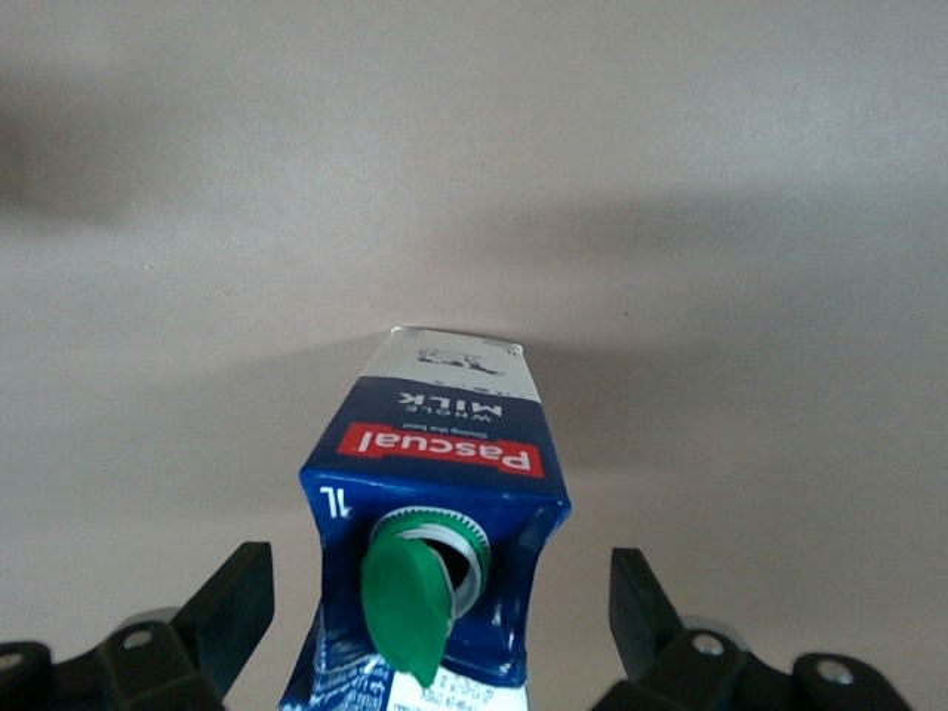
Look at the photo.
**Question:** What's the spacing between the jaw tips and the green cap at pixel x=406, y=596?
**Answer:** 3.3 cm

